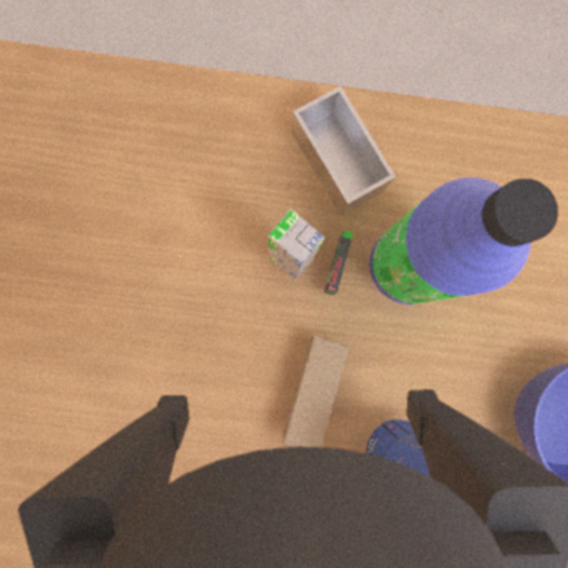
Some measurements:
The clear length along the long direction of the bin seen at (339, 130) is 8.0 cm.
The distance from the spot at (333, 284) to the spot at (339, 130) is 14.2 cm.
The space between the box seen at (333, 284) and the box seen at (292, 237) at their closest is 1.7 cm.
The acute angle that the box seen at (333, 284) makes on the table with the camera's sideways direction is 74 deg.
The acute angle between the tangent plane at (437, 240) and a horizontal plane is 59 deg.
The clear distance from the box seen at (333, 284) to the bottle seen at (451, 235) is 2.2 cm.
